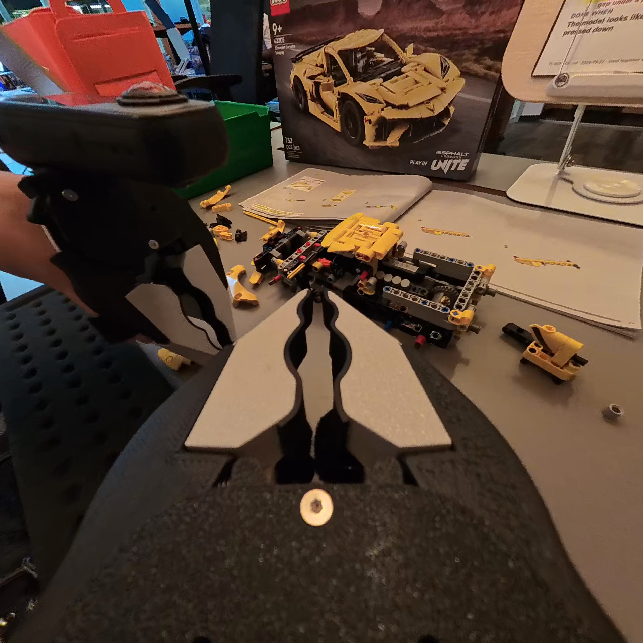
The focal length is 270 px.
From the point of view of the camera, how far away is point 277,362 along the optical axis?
88 millimetres

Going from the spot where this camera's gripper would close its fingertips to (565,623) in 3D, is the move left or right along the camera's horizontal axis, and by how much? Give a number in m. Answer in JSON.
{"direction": "right", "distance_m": 0.035}

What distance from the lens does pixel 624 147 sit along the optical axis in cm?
214.7

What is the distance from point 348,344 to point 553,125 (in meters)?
3.908

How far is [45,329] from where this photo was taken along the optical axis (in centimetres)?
26.3

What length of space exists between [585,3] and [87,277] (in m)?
0.515

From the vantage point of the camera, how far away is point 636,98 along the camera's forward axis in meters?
0.269

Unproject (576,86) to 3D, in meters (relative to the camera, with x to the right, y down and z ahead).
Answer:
(0.269, -0.247, 0.284)

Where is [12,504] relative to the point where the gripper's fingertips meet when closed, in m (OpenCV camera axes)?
(-0.234, 0.155, 0.053)

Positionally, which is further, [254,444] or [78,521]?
[78,521]

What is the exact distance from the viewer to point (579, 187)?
390mm

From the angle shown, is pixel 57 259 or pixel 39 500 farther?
pixel 39 500

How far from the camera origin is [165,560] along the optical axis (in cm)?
4.3

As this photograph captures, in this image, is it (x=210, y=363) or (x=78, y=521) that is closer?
(x=210, y=363)

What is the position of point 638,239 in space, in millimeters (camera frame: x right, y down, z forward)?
(360, -93, 306)

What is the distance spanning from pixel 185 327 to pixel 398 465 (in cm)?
17.3

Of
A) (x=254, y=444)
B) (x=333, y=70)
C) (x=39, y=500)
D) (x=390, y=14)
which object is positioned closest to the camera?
(x=254, y=444)

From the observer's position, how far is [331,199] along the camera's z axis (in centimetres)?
43.9

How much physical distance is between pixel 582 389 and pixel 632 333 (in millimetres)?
83

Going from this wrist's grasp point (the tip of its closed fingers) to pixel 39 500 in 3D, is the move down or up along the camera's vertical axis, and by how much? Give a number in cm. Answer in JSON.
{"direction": "down", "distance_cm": 12.1}

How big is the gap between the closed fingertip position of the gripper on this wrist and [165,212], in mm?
116

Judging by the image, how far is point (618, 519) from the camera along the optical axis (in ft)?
0.482

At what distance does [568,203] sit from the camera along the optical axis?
1.222 ft

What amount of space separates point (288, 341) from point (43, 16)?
1.112 m

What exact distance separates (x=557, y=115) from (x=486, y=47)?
3.700 m

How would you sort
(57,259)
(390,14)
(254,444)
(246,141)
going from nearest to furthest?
(254,444), (57,259), (390,14), (246,141)

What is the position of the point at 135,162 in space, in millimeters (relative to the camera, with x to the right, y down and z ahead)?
(-69, -59, 100)
